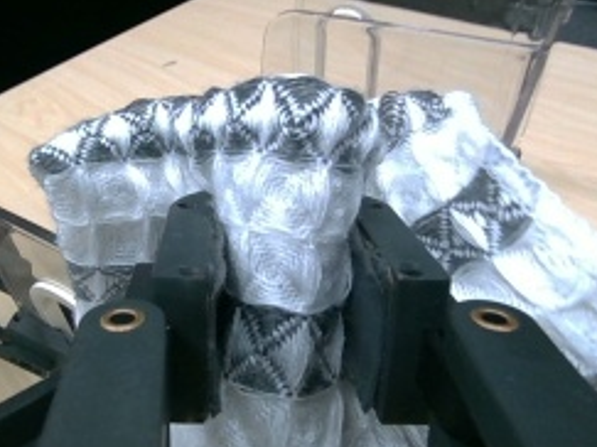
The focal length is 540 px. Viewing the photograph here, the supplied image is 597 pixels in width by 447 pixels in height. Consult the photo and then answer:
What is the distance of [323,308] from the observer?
0.085 metres

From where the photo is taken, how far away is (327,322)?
0.087m

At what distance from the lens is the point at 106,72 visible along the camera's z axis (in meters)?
0.519

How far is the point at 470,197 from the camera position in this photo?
10.2cm

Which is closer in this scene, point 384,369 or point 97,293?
point 384,369

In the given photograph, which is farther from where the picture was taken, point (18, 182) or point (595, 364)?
point (18, 182)

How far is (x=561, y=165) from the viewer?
37.6cm

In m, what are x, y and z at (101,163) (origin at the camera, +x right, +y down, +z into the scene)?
(-0.035, -0.011, 0.092)

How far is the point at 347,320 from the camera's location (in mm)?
89

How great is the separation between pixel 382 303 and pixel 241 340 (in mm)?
23

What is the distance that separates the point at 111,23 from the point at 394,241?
135.0 cm

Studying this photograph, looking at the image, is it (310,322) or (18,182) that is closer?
(310,322)

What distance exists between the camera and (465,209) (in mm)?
102

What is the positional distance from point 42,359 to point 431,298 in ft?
0.571

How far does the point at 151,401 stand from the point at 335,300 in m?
0.039

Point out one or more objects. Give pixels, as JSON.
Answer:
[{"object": "cloth", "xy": [286, 151]}]

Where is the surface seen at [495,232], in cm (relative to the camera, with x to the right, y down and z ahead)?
(3.4, 0.1, 10.1)

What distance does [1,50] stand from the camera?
1.022 metres
